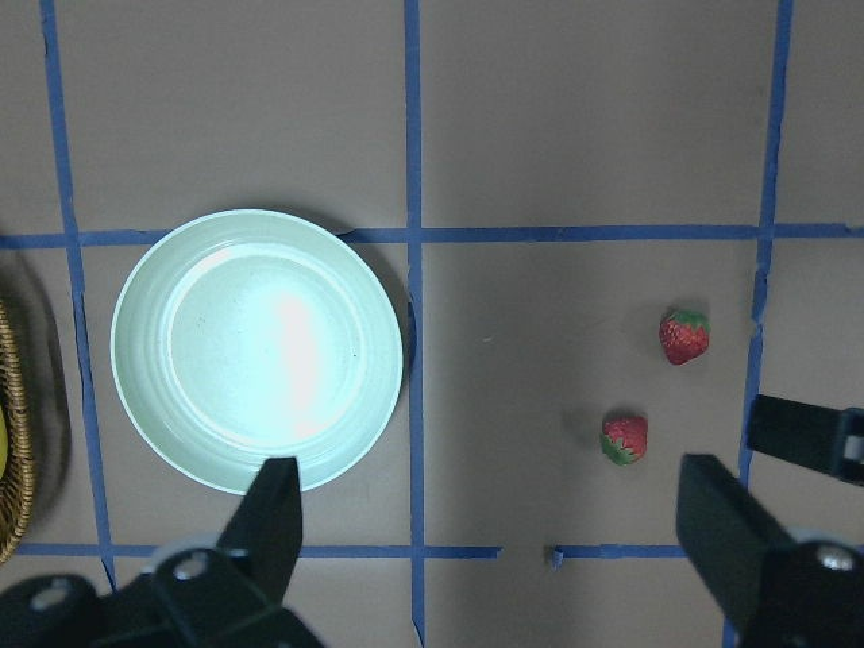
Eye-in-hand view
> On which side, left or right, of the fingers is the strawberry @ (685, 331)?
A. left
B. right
B. right
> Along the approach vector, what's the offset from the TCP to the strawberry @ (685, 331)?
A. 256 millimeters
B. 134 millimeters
A. 256 millimeters
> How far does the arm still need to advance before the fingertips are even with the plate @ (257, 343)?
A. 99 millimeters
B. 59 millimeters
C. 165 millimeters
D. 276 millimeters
D. 276 millimeters
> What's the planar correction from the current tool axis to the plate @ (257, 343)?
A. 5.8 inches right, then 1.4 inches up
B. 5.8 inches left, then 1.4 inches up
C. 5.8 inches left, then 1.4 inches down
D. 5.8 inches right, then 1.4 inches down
C. 5.8 inches left, then 1.4 inches down
